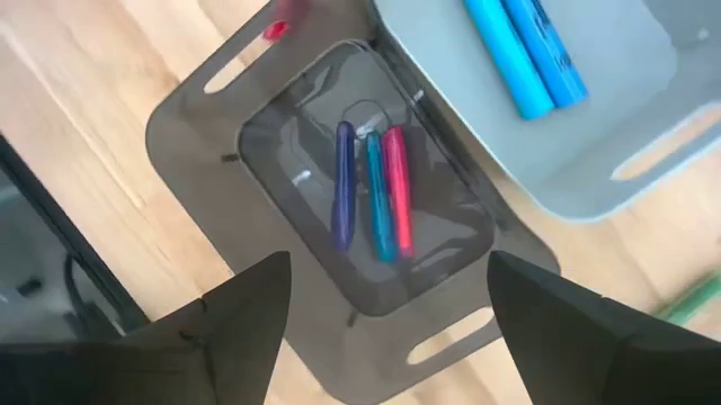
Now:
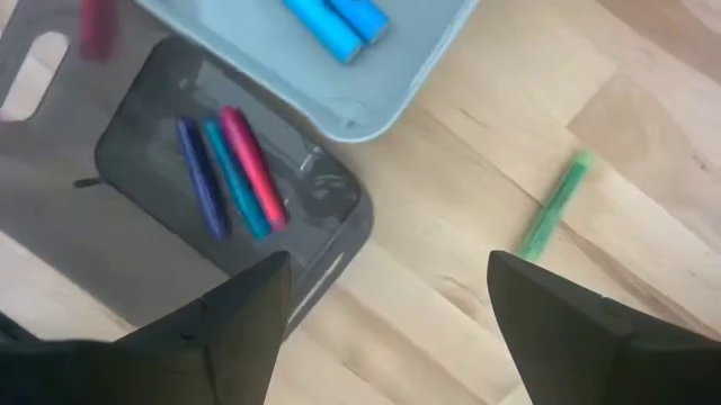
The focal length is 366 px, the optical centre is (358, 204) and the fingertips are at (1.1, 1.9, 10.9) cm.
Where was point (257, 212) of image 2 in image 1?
[389, 237]
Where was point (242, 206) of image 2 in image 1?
[378, 227]
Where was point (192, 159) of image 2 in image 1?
[342, 167]
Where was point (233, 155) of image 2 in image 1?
[385, 177]
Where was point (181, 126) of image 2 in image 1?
[343, 132]
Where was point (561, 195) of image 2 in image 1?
[693, 301]
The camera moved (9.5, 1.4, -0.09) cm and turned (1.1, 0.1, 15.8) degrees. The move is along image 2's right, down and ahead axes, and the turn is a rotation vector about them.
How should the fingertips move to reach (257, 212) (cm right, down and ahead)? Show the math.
In image 1: (389, 237)
Lens distortion: small
Corrected for the turn = (389, 237) rotated by (-1.1, -0.1, -15.8) degrees = (397, 234)
Disparity in x = 397 − 257 = 140 px
Pixels from centre = 397 − 358 = 39 px
Depth = (focal length × move right − pixels from centre × move ahead) / disparity = (366 × 9.5 − 39 × (-0.09)) / 140 = (3477 − (-3.51)) / 140 = 3480.51 / 140 = 24.9 cm
Right of the camera = (x − centre x) × depth / focal length = (257 − 358) × 24.9 / 366 = -6.9 cm
Down from the camera = (y − centre y) × depth / focal length = (212 − 204) × 24.9 / 366 = 0.5 cm
From the fingertips = (right, down, depth) − fingertips = (-6.9, 0.5, 24.9) − (1.1, 1.9, 10.9) = (-8.0, -1.4, 14.0) cm
Between the fingers? no
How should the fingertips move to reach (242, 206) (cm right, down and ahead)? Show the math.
In image 1: (378, 227)
Lens distortion: small
Corrected for the turn = (378, 227) rotated by (-1.1, -0.1, -15.8) degrees = (384, 228)
Disparity in x = 384 − 242 = 142 px
Pixels from centre = 384 − 358 = 26 px
Depth = (focal length × move right − pixels from centre × move ahead) / disparity = (366 × 9.5 − 26 × (-0.09)) / 142 = (3477 − (-2.34)) / 142 = 3479.34 / 142 = 24.5 cm
Right of the camera = (x − centre x) × depth / focal length = (242 − 358) × 24.5 / 366 = -7.8 cm
Down from the camera = (y − centre y) × depth / focal length = (206 − 204) × 24.5 / 366 = 0.1 cm
From the fingertips = (right, down, depth) − fingertips = (-7.8, 0.1, 24.5) − (1.1, 1.9, 10.9) = (-8.9, -1.8, 13.6) cm
Between the fingers? no
